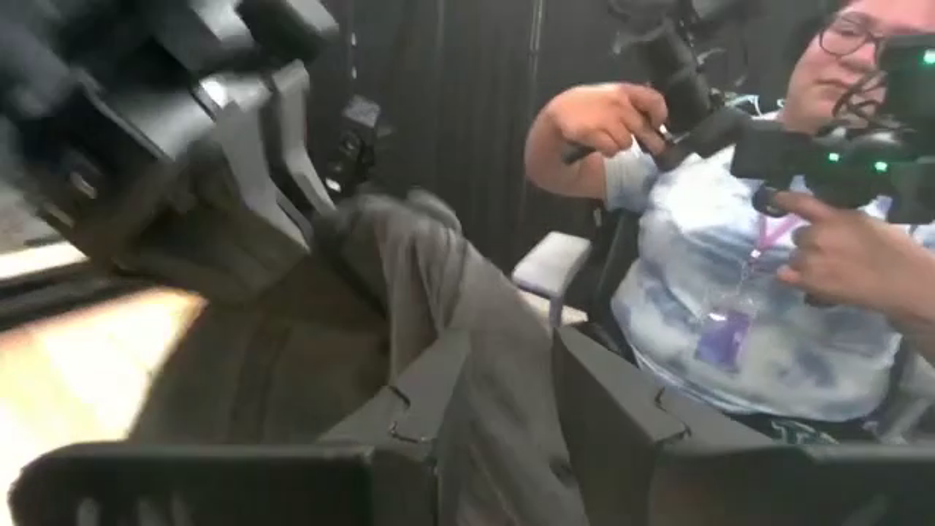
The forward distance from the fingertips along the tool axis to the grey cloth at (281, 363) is 2.5 cm.
